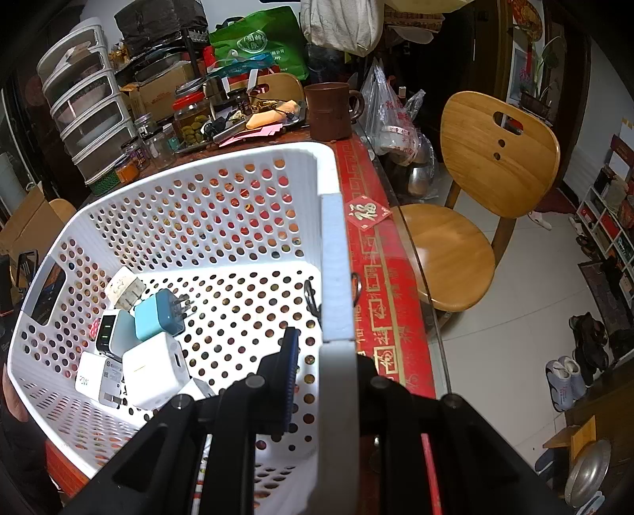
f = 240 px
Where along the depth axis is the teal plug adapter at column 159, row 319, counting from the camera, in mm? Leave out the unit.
184
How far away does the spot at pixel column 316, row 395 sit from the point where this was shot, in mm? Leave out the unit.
161
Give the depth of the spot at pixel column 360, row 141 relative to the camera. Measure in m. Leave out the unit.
0.423
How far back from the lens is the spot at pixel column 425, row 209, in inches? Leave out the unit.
32.1
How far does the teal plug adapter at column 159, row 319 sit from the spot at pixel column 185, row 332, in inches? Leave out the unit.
1.2
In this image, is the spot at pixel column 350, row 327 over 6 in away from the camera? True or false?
False.
